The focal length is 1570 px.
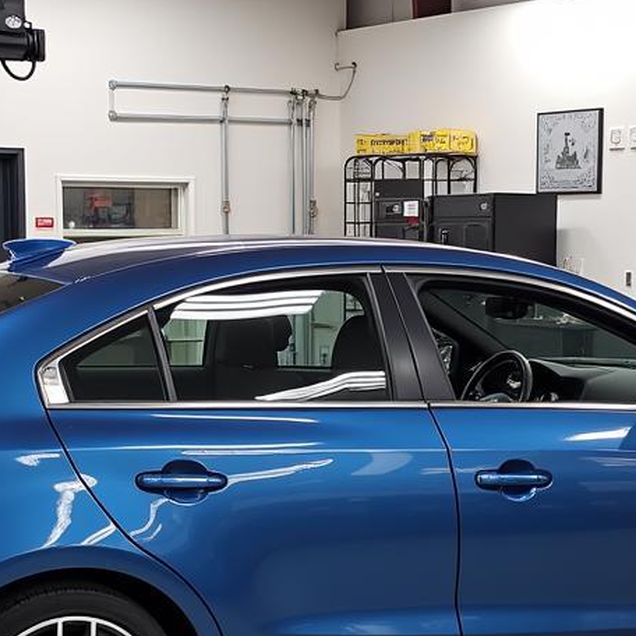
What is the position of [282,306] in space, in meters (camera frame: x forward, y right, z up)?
(3.91, -0.09, 0.03)

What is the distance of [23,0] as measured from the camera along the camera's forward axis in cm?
319

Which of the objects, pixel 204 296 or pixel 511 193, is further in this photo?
pixel 511 193

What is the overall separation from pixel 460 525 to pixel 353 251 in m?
0.75

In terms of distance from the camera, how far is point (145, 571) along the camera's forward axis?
344 cm

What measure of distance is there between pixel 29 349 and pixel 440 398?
1041 mm

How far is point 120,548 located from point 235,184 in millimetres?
11237

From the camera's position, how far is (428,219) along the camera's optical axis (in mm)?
13080

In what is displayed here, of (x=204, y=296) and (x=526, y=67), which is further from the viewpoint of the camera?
(x=526, y=67)

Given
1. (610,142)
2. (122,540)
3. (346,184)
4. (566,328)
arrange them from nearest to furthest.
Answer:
(122,540) → (566,328) → (610,142) → (346,184)

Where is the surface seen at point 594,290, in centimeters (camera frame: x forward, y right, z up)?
(421, 74, 7)

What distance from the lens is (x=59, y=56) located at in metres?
13.5

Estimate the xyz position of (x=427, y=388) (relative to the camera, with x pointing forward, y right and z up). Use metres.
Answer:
(3.93, 0.27, -0.18)

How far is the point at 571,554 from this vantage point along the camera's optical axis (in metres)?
3.95

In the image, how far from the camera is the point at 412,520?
3.75m

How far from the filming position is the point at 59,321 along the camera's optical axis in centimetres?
357

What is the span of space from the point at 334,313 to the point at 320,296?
64mm

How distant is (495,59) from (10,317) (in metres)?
10.4

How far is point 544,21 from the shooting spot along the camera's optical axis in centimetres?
1299

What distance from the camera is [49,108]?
44.1 ft

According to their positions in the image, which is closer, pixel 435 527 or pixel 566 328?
pixel 435 527

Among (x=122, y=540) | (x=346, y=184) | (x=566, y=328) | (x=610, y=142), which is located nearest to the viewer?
(x=122, y=540)

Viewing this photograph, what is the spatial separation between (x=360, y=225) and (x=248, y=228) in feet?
3.66
